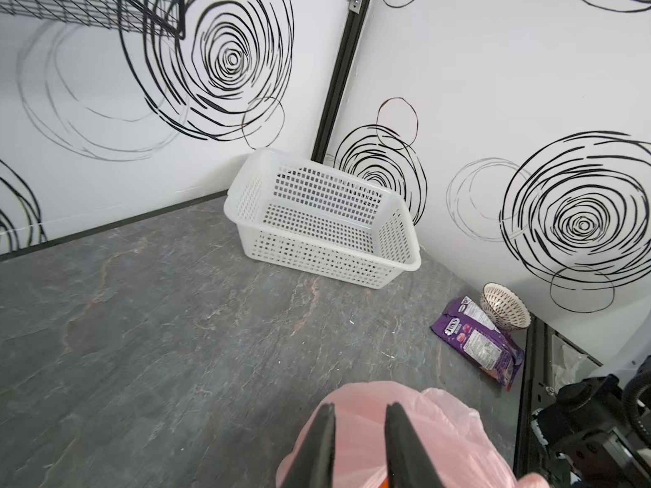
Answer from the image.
Which would be easier to squeeze onto a nearly full shelf, the basket @ (319, 221) or the purple packet @ (463, 325)?
Answer: the purple packet
Where would you grab the purple packet @ (463, 325), its left or right side, to pull it in toward the middle of the image?
Answer: left
If only a small patch of counter is free, is the purple packet @ (463, 325) the worse one to put there rather than the basket @ (319, 221)?
Answer: no
Which edge of the photo, left or right, is the purple packet @ (463, 325) nearer to?
Answer: right
